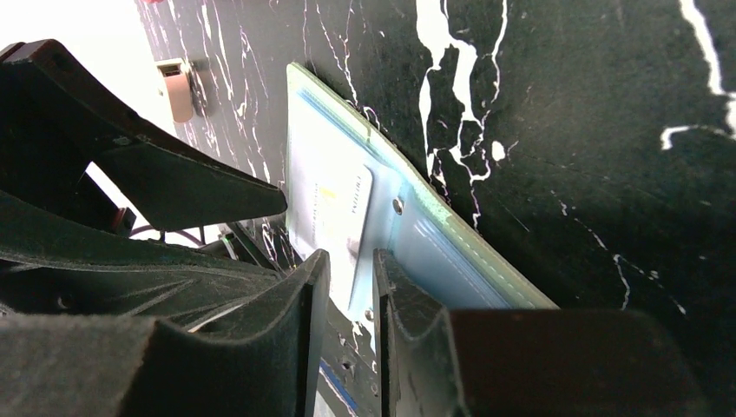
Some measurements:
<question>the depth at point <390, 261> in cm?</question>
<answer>12.5 centimeters</answer>
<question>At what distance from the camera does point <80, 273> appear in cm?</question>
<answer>14.2 centimeters</answer>
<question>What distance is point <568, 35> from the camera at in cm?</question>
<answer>6.9 centimeters</answer>
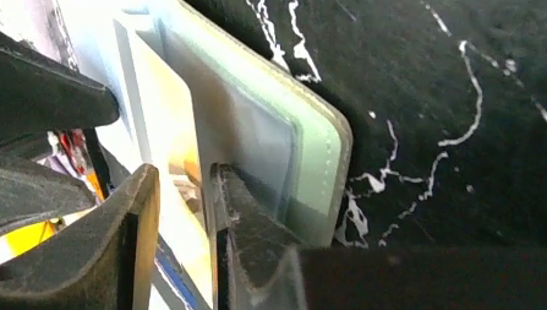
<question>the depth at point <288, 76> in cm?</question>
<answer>10.9 centimeters</answer>
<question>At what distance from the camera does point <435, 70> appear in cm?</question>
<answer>7.8 centimeters</answer>
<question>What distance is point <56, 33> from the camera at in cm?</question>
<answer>30.0 centimeters</answer>
